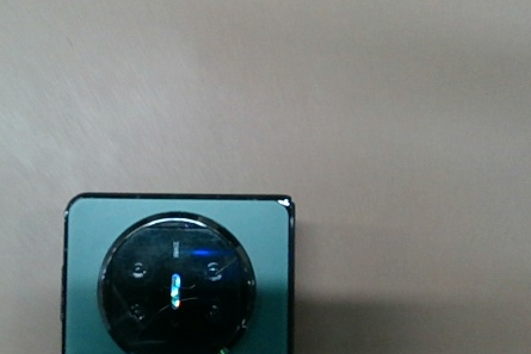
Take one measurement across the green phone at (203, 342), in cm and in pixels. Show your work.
Real size ≈ 6.8 cm
Edges: (63, 341), (291, 343)
Size in the image = √((291 − 63)² + (343 − 341)²) = 228 px
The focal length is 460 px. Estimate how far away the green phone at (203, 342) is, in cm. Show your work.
Depth = focal length × real size / size in the image = 460 × 6.8 / 228 = 13.7 cm
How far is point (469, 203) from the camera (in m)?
0.183
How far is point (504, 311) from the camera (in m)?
0.181
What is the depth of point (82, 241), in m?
0.140
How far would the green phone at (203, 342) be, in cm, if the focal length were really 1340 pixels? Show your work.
Depth = focal length × real size / size in the image = 1340 × 6.8 / 228 = 40.0 cm
